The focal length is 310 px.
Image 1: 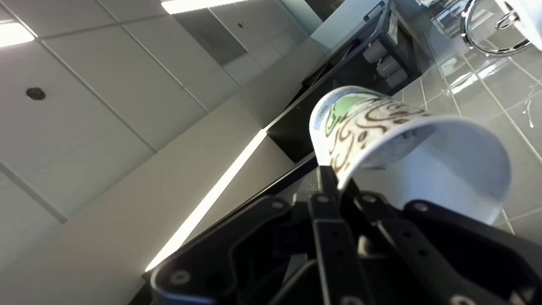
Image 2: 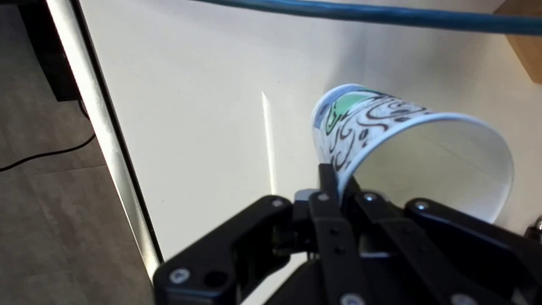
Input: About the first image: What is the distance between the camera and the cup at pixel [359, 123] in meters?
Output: 0.16 m.
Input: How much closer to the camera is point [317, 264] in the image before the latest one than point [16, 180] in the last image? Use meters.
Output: 1.09 m.
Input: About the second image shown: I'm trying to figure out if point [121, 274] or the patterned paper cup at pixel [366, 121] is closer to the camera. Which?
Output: The patterned paper cup at pixel [366, 121].
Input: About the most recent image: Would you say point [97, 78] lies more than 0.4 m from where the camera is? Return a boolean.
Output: False
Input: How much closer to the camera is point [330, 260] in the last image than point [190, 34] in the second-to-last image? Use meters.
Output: 2.25 m.
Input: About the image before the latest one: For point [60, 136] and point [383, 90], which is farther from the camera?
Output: Point [383, 90].
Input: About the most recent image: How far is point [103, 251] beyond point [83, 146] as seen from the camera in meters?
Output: 0.22 m.
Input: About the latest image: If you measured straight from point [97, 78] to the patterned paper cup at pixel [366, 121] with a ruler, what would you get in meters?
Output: 0.25 m.
